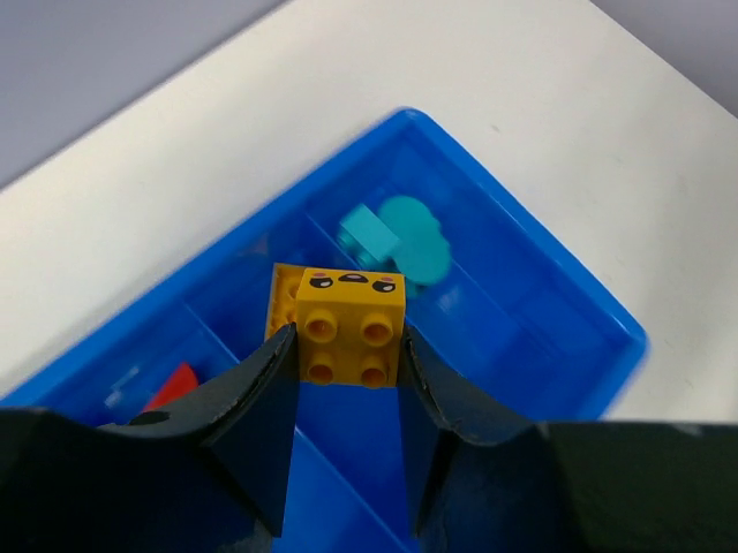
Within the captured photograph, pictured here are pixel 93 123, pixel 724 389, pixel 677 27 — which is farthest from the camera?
pixel 677 27

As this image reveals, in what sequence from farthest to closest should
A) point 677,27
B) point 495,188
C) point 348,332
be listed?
point 677,27 > point 495,188 > point 348,332

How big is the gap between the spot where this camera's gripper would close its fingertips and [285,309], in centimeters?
11.9

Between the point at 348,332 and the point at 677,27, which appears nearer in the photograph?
the point at 348,332

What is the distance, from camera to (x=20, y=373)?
0.261 metres

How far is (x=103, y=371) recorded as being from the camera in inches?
8.32

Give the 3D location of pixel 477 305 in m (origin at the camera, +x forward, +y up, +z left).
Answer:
(0.324, -0.019, -0.079)

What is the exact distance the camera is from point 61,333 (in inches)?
10.67

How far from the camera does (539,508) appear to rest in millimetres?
35

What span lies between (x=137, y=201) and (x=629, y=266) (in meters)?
0.377

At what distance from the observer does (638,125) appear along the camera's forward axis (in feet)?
1.363

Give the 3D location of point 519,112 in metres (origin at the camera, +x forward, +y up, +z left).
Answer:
(0.393, 0.146, -0.133)

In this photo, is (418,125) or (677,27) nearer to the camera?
(418,125)

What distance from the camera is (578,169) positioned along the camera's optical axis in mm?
386

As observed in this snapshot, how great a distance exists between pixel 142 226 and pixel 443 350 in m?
0.220

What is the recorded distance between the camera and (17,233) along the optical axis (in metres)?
0.285

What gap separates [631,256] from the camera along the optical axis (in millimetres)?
368

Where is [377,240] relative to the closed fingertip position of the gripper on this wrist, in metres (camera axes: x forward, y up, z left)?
(0.104, 0.040, -0.012)

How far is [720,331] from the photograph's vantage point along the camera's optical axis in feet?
1.185

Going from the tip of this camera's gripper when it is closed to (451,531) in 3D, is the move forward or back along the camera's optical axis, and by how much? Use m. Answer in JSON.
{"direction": "back", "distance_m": 0.084}

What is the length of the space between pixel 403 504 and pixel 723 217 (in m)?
0.377

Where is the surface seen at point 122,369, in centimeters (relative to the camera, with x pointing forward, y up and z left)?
(22.8, -4.6, 12.4)

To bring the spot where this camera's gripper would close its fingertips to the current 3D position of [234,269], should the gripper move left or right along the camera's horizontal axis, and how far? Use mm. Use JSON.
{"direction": "left", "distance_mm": 64}

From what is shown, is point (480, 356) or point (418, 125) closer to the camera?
point (418, 125)

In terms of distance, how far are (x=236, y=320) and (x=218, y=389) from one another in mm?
205

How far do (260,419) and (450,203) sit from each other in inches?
9.04

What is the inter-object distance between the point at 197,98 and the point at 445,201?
0.669 feet
